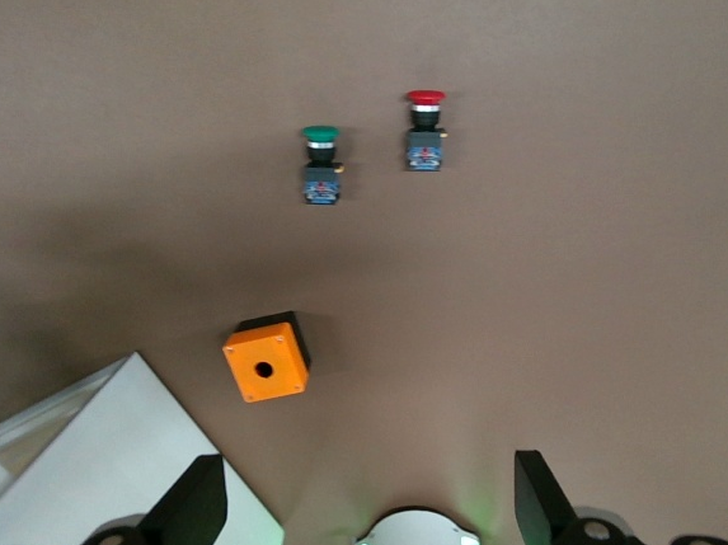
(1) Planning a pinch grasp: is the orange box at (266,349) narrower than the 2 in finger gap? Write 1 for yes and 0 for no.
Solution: 0
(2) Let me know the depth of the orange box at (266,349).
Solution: 55.4 cm
